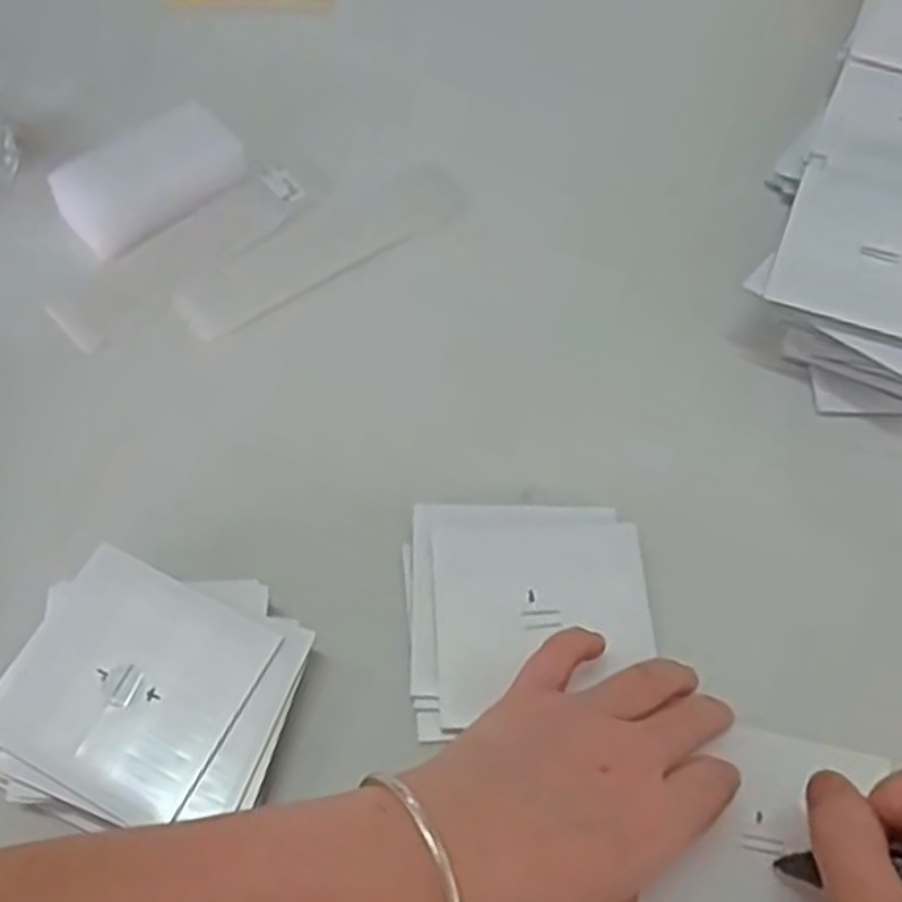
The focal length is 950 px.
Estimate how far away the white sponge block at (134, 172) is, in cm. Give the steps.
Endpoints: (66, 222), (234, 134)
Physical size ≈ 10.3 cm
Apparent size = √((234 - 66)² + (222 - 134)²) = 190 px
Distance = focal length × physical size / apparent size = 950 × 10.3 / 190 = 51.5 cm
